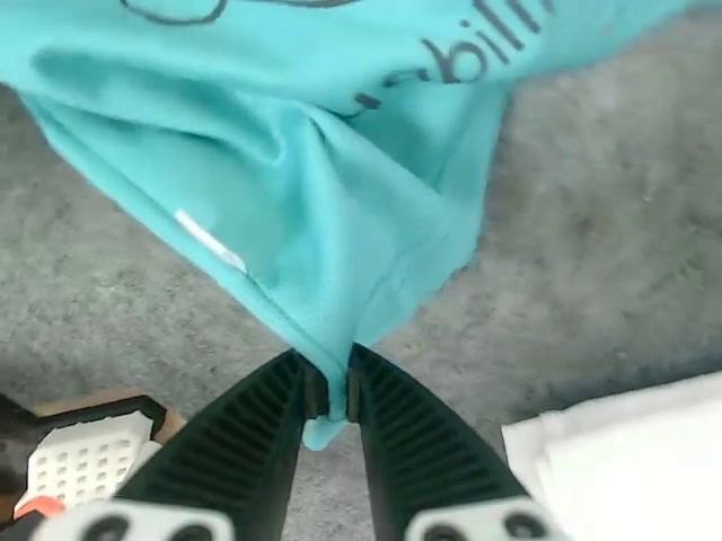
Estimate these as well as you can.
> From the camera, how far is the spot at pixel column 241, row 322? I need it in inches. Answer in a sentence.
Looking through the camera, the spot at pixel column 241, row 322 is about 9.2 inches away.
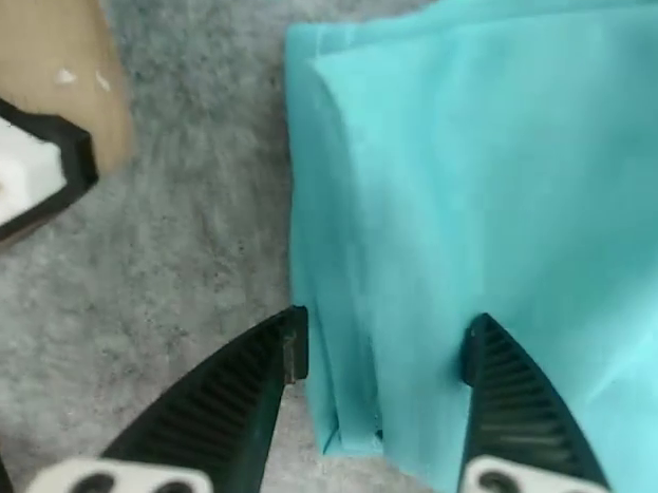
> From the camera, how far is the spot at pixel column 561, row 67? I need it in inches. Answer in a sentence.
Looking through the camera, the spot at pixel column 561, row 67 is about 4.0 inches away.
